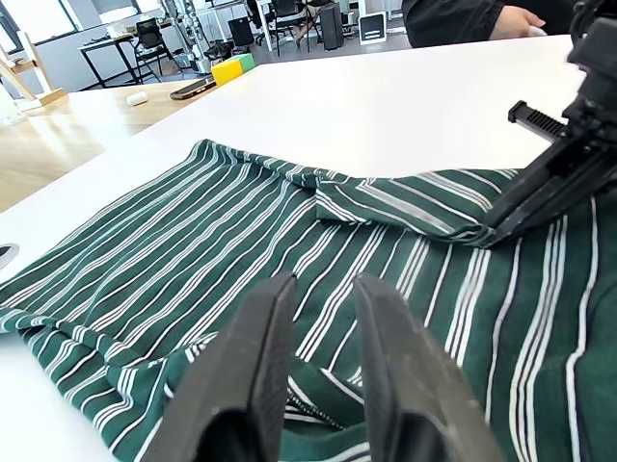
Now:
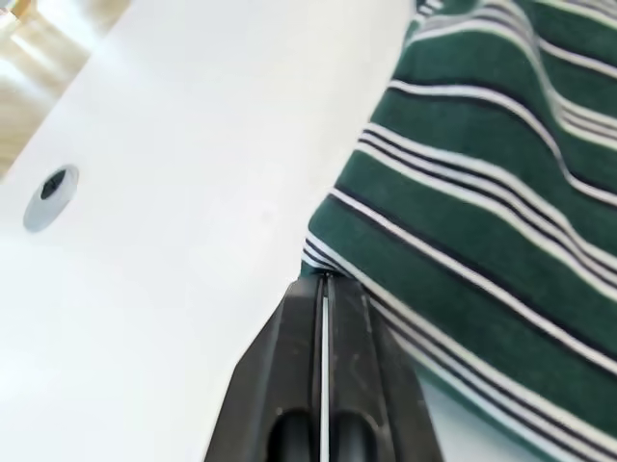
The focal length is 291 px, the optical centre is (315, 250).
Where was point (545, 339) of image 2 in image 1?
moved
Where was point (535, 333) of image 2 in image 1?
moved
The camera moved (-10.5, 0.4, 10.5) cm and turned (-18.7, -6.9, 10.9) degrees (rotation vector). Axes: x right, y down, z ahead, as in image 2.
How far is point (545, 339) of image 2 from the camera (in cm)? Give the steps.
In image 1: it moved, so can't triangulate
Depth by eye ≈ 8.1 cm
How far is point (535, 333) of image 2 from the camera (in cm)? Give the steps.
In image 1: it moved, so can't triangulate
Depth by eye ≈ 8.2 cm
